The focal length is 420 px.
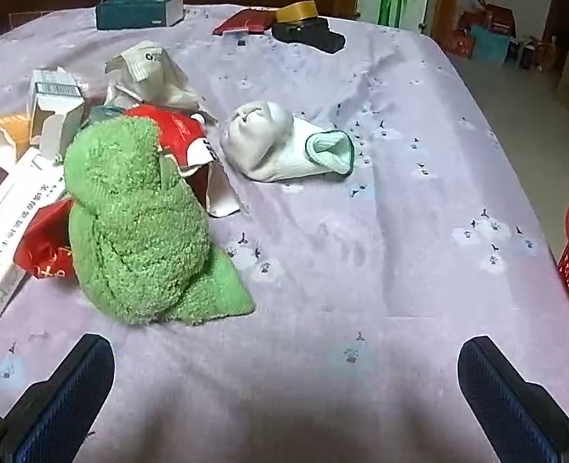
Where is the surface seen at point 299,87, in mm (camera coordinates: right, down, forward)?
(17, -162, 446)

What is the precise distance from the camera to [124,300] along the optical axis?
0.571 ft

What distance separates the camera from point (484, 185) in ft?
1.019

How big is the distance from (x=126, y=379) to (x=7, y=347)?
0.072 m

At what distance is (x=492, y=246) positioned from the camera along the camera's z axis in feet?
0.815

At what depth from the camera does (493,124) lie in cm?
228.2

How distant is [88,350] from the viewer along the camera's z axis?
0.304 feet

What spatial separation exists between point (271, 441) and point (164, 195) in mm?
115

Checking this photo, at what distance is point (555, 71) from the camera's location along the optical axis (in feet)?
10.847

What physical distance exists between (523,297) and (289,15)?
60.2 centimetres

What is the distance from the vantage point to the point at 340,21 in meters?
0.731

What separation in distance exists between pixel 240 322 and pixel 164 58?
0.218m

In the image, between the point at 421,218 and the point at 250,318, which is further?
the point at 421,218

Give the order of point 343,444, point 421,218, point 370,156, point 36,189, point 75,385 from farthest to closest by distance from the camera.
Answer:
point 370,156, point 421,218, point 36,189, point 343,444, point 75,385

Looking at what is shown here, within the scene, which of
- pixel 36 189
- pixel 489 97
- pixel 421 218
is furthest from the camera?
pixel 489 97

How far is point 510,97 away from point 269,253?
321.3cm

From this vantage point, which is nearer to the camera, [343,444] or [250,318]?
[343,444]

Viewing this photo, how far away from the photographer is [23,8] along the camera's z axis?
1002mm

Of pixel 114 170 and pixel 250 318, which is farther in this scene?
pixel 250 318

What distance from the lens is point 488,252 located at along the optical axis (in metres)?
0.244

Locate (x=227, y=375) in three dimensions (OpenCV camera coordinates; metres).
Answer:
(-0.026, 0.065, 0.180)

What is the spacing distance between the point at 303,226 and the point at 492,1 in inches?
178.39

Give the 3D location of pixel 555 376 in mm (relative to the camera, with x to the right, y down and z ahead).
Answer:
(142, 77, 173)
